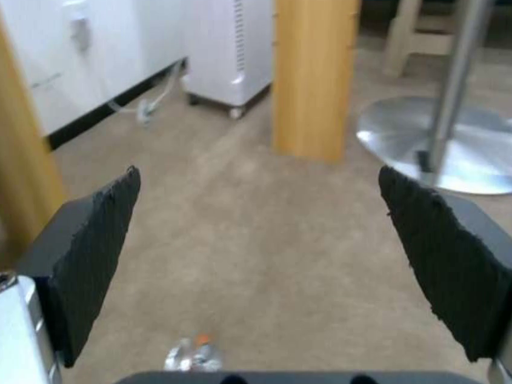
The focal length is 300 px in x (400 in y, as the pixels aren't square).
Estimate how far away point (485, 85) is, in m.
1.353
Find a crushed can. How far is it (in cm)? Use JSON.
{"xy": [193, 355], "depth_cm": 56.6}
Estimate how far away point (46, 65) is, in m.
1.133
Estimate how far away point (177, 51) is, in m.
1.702
